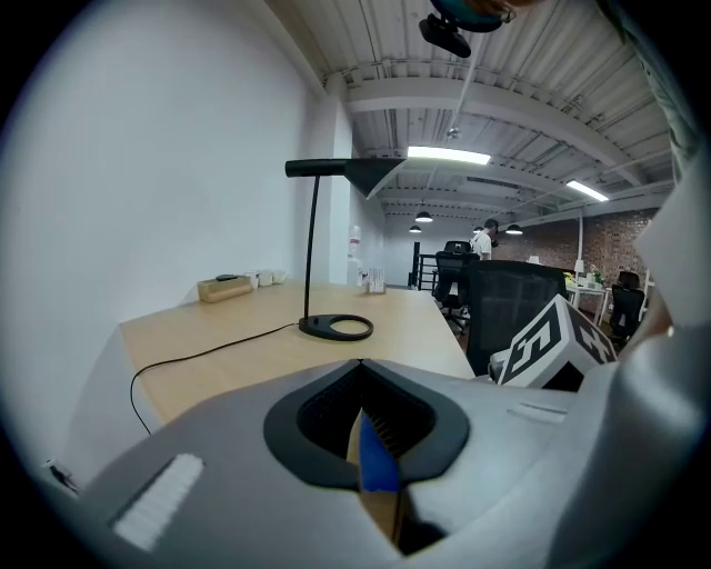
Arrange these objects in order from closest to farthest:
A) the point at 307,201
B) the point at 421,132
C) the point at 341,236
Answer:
1. the point at 307,201
2. the point at 341,236
3. the point at 421,132

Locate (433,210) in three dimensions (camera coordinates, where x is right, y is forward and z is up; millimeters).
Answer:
(2189, 4320, 2022)

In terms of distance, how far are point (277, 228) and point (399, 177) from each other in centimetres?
383.5

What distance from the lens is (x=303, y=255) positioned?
1439 millimetres

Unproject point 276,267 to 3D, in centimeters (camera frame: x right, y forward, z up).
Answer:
(-58.4, 113.8, 10.3)

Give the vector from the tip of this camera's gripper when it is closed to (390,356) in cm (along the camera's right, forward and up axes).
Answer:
(6.7, 24.4, -11.5)

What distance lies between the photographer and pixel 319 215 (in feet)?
4.46

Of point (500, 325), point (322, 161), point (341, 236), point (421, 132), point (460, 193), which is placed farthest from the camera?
point (460, 193)

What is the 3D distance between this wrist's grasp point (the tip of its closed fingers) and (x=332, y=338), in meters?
0.32

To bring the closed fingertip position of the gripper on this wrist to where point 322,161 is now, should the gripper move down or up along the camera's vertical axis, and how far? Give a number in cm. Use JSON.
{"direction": "up", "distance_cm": 36.1}

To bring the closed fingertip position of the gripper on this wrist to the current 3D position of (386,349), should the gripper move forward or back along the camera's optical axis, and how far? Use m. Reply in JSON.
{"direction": "forward", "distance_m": 0.270}

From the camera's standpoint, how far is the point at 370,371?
0.307ft

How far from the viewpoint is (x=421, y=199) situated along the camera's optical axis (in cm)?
419.5

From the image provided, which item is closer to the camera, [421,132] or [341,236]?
[341,236]

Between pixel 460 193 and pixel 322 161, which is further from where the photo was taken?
pixel 460 193

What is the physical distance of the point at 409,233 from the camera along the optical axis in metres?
4.60

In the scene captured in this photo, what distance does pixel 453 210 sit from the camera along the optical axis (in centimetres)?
418.7

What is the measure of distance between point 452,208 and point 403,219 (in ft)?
4.80

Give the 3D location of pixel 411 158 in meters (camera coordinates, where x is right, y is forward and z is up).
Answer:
(1.093, 2.822, 2.467)

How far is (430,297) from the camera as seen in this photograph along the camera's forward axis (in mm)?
856

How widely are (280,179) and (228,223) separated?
0.56m

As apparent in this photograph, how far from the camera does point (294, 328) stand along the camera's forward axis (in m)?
0.46

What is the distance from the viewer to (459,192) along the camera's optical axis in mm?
3862

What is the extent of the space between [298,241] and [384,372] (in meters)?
1.43

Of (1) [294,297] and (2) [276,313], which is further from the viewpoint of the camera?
(1) [294,297]

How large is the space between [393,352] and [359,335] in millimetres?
100

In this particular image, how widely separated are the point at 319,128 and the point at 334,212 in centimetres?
86.0
